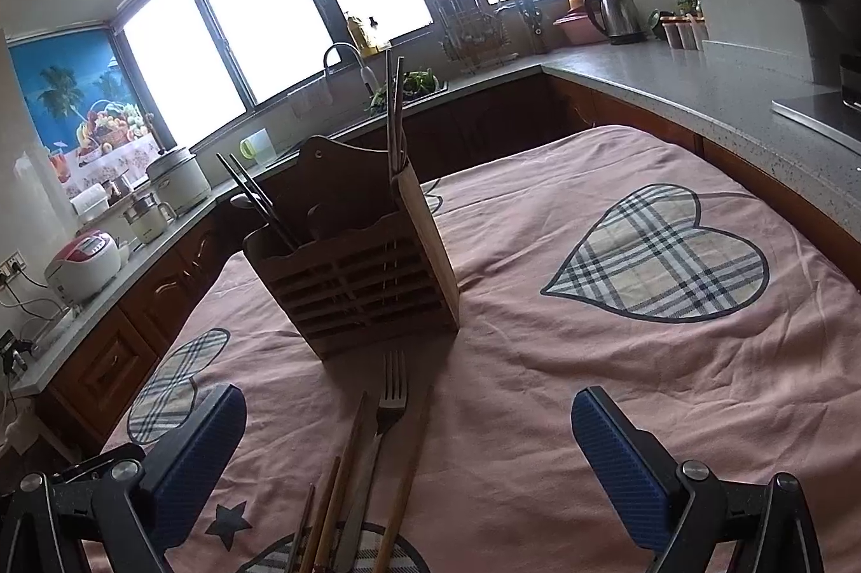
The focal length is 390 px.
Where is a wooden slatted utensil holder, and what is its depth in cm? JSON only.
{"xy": [371, 275], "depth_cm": 31.0}
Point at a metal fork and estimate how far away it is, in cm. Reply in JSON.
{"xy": [392, 401], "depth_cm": 28.7}
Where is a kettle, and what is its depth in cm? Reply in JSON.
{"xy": [615, 2], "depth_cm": 99.0}
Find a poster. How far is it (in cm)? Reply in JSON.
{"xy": [96, 134], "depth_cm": 158.7}
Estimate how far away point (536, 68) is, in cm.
115.7
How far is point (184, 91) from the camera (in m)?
2.00
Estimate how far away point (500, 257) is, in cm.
38.6
